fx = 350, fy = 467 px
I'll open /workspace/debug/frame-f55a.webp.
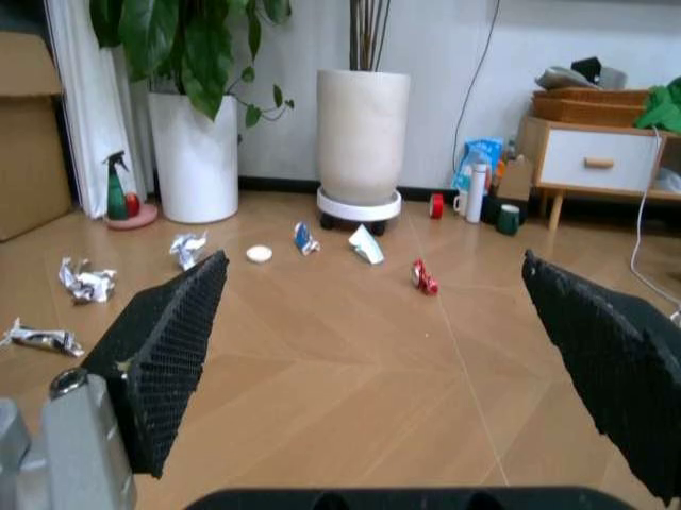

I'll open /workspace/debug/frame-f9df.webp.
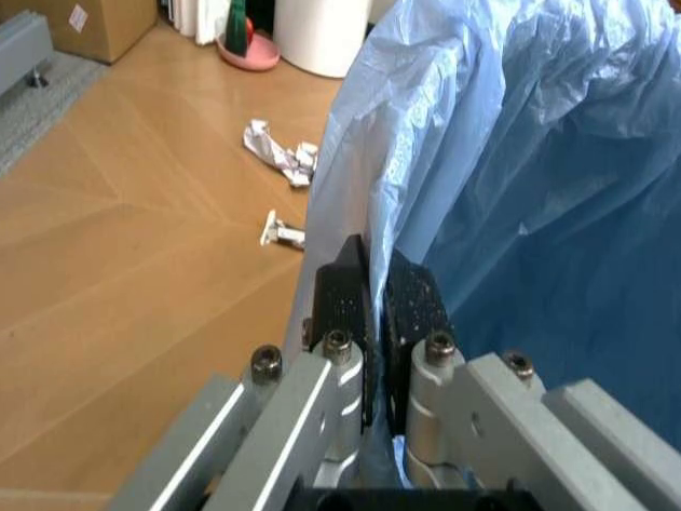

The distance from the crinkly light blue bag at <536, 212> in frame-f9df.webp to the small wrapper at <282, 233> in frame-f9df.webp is 0.532 metres.
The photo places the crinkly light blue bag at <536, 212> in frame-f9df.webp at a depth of 0.197 metres.
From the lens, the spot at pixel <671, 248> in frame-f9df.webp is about 0.170 metres away.
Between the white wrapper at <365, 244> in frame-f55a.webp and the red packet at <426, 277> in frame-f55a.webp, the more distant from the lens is the white wrapper.
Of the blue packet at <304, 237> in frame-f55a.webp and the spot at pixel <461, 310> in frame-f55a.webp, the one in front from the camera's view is the spot at pixel <461, 310> in frame-f55a.webp.
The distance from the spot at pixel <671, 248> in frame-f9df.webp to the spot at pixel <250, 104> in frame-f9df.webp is 0.996 metres.
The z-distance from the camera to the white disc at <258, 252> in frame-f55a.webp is 1.271 metres.
